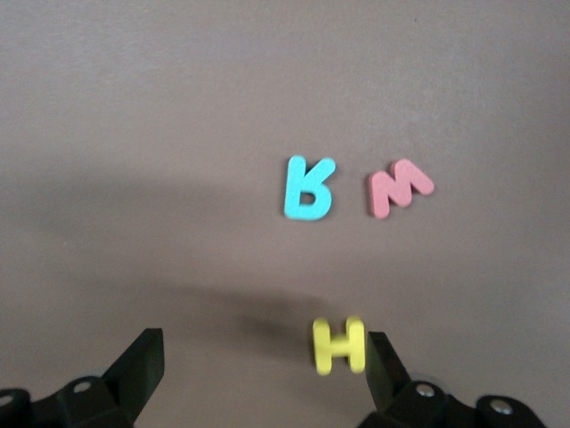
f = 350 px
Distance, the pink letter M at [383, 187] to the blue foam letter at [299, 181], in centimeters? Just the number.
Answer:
4.6
